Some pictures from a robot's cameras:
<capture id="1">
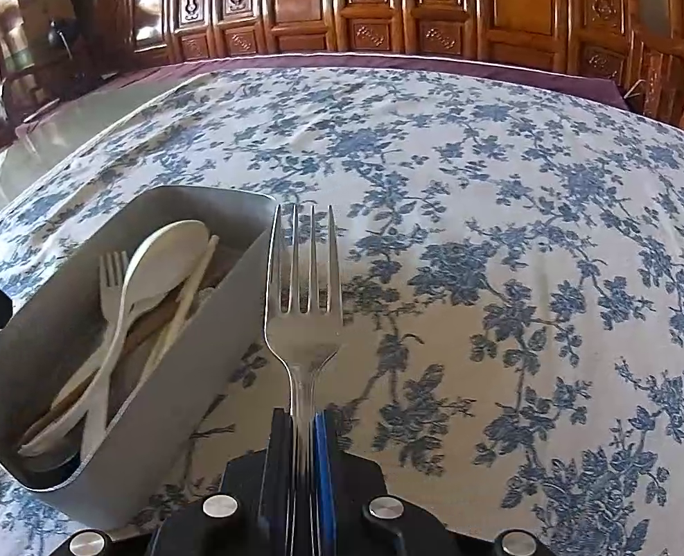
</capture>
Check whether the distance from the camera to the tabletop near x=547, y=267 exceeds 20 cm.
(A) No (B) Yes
(B)

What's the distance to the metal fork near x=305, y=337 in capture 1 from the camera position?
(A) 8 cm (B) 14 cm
(B)

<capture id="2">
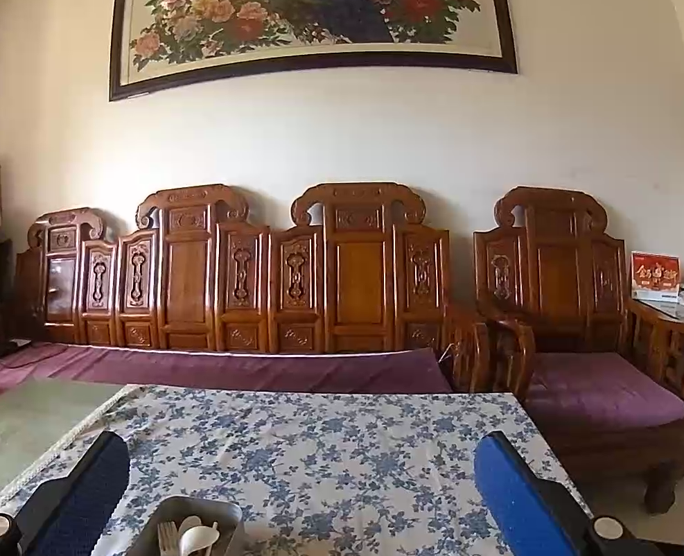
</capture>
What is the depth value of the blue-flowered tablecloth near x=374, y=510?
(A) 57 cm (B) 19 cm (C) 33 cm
(A)

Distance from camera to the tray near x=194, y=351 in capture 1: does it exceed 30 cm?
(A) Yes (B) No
(B)

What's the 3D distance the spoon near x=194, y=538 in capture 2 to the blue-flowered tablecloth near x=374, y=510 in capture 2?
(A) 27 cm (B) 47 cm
(A)

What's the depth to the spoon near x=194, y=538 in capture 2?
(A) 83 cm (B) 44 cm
(B)

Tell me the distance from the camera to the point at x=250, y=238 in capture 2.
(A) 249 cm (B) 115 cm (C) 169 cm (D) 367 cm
(C)

